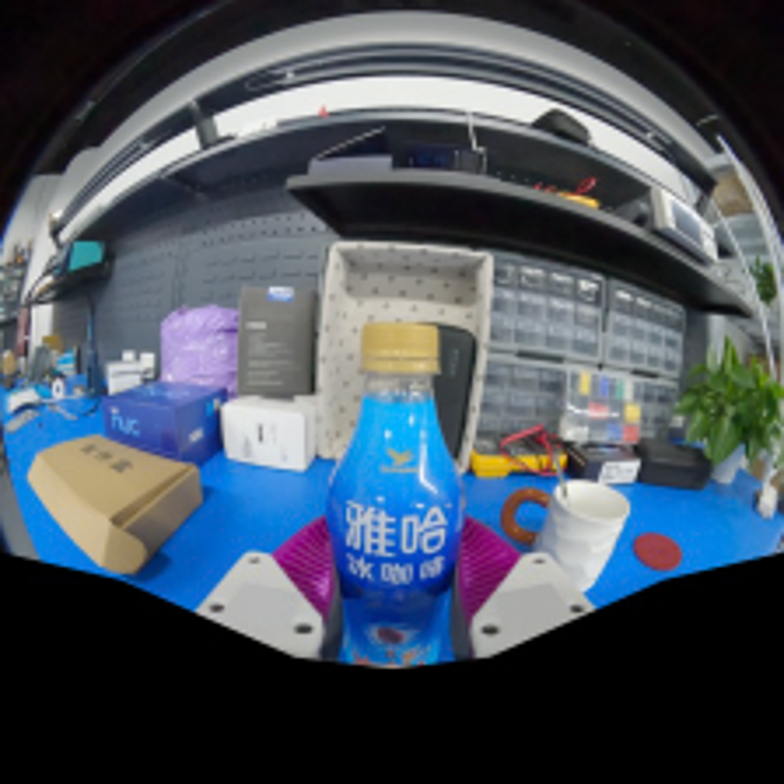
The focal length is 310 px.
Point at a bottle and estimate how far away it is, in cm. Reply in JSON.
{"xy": [397, 502], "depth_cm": 9.2}
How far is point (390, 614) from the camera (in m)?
0.098
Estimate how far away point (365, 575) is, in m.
0.095
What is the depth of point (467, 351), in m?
0.441
